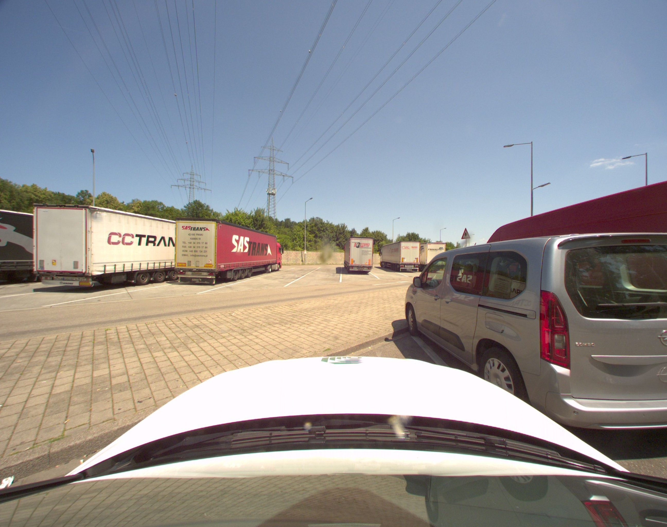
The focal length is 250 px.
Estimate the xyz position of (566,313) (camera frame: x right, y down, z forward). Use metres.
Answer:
(1.85, 0.41, 2.02)

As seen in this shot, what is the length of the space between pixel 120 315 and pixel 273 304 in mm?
4210

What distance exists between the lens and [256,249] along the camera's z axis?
72.0ft

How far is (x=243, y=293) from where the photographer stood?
12158mm

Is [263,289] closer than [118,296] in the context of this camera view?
No

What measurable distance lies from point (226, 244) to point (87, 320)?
10.4 metres

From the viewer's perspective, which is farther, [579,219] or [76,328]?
[76,328]

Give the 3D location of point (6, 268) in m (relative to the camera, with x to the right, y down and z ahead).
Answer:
(-17.78, 0.34, 13.36)

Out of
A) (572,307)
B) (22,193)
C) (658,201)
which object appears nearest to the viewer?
(572,307)

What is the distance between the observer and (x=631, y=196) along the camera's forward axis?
348 centimetres

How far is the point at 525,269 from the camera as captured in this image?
2.25m

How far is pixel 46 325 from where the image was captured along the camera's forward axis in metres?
6.02

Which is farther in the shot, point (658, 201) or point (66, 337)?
point (66, 337)

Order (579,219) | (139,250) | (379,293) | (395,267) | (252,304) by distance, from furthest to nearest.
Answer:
(395,267) > (139,250) > (379,293) > (252,304) > (579,219)

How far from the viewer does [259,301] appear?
9440 mm

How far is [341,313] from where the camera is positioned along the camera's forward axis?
22.4ft

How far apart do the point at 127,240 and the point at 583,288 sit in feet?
57.8

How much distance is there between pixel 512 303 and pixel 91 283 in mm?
16124

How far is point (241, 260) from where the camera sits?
18888 millimetres

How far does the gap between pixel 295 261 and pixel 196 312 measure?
132 feet

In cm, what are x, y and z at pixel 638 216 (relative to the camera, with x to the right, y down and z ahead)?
(403, -61, 335)

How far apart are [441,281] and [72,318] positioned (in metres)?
9.51

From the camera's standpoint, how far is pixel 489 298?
2656mm
